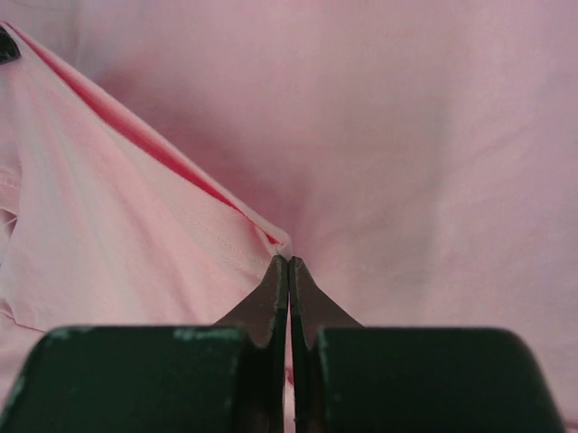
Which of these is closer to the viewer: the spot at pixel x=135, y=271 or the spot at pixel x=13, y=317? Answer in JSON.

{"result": "spot at pixel x=135, y=271"}

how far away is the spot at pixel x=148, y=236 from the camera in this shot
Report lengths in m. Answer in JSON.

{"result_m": 0.192}

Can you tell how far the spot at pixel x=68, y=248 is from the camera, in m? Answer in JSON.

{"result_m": 0.217}

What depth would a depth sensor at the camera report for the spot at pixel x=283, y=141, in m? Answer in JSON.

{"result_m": 0.192}

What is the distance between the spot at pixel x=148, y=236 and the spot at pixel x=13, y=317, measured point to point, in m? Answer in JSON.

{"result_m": 0.137}

